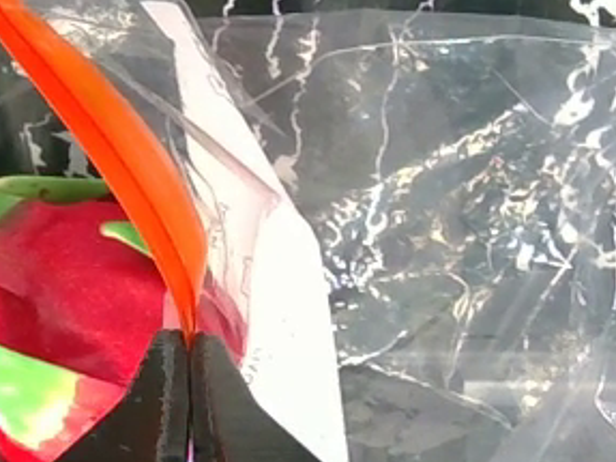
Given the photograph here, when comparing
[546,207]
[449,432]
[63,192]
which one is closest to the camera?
[63,192]

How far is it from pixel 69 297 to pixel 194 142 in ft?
0.154

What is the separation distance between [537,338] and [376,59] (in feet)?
0.362

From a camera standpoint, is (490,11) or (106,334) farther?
(490,11)

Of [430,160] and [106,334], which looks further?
[430,160]

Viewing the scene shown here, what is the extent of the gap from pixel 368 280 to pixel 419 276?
0.057ft

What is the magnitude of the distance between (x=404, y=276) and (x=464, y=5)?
85 millimetres

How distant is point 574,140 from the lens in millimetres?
270

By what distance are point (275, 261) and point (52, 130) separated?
103 mm

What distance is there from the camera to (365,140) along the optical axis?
0.263 m

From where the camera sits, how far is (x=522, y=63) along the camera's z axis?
0.852 feet

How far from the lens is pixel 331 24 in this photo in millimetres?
249

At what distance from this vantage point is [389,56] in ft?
0.835

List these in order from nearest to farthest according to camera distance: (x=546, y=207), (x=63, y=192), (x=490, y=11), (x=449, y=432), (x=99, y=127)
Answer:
(x=99, y=127)
(x=63, y=192)
(x=490, y=11)
(x=546, y=207)
(x=449, y=432)

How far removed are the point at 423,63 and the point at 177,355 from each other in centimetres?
15.4

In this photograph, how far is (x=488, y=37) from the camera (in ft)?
0.838

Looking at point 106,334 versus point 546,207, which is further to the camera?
point 546,207

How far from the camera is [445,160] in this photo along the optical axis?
26.8cm

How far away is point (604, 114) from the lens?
0.268 metres

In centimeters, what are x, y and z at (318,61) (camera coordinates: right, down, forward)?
(0.3, -5.0, 25.3)

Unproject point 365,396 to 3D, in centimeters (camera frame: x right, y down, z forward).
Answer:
(1.9, 5.5, 28.6)

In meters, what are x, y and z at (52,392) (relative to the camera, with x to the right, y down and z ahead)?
(-0.058, 0.037, 0.186)

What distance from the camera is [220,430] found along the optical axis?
0.320 feet
